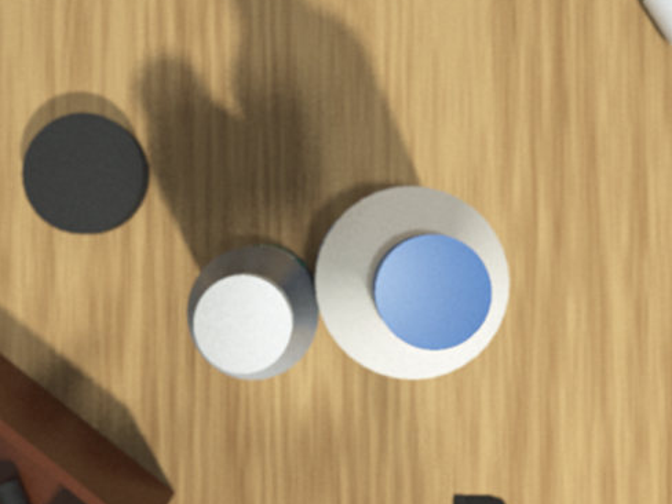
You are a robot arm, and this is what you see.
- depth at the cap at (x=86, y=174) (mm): 289
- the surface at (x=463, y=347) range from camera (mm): 204
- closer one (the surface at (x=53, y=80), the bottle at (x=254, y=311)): bottle at (x=254, y=311)
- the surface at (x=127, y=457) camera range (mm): 302
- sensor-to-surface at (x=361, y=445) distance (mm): 308
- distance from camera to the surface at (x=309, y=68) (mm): 304
